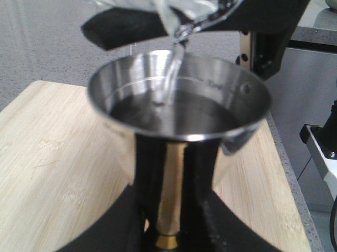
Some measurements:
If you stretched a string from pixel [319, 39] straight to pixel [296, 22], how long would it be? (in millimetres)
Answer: It's about 691mm.
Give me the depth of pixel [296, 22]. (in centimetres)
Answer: Looks like 12cm.
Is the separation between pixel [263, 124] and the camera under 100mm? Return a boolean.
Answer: False
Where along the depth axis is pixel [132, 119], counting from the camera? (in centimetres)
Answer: Estimated at 11cm.
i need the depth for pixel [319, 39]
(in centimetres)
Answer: Its depth is about 70cm.
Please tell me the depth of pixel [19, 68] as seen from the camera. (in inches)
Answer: Pixel [19, 68] sits about 15in away.
